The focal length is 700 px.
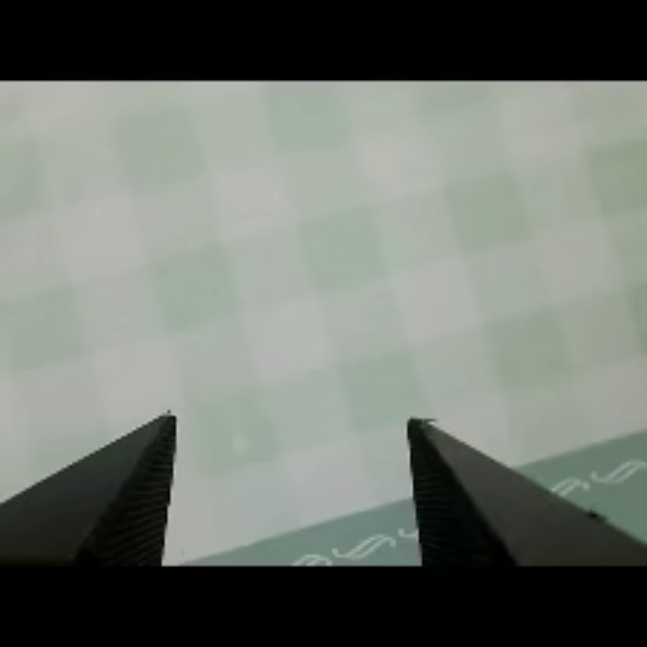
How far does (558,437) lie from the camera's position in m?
0.356

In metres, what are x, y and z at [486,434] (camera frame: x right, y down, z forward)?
(0.094, 0.051, 0.354)

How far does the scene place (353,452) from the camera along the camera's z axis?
13.79 inches

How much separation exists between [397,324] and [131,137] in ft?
0.547

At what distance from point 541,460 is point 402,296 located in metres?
0.110

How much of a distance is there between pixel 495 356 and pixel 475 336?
0.048 feet

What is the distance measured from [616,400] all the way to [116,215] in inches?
10.76

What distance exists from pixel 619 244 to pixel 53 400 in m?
0.302

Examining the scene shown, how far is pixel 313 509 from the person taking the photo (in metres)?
0.348

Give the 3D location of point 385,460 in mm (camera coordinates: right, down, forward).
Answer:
(43, 64, 351)

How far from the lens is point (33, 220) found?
0.350m

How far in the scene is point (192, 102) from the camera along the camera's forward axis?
1.180ft

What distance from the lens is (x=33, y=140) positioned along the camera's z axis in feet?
1.157

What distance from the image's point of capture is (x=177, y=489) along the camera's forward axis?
1.134 ft

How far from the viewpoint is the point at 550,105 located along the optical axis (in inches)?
14.58

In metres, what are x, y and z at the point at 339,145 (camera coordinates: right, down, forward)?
(0.020, -0.098, 0.360)

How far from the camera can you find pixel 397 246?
358mm

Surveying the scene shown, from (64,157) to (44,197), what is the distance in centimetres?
2.3
